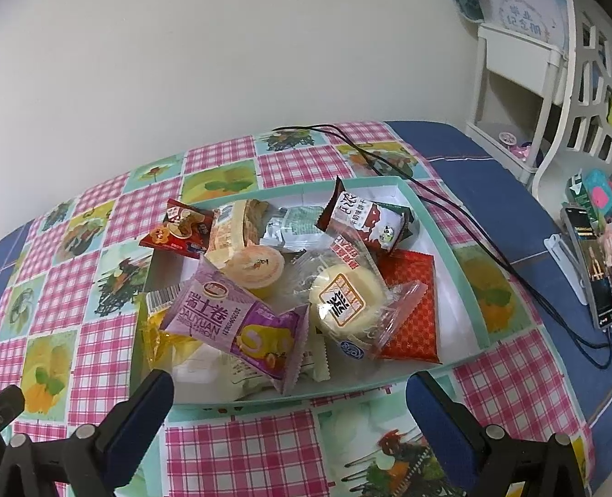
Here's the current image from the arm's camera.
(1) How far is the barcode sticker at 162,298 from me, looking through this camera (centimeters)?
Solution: It's 20.4 centimeters away.
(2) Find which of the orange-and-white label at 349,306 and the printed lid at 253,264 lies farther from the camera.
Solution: The printed lid is further.
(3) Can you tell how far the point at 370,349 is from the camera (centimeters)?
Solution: It's about 18.5 centimeters away.
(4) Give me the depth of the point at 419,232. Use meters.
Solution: 0.292 meters, roughly.
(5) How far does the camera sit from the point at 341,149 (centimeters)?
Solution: About 43.4 centimeters from the camera.
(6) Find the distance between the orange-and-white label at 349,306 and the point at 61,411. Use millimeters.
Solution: It's about 306 millimeters.
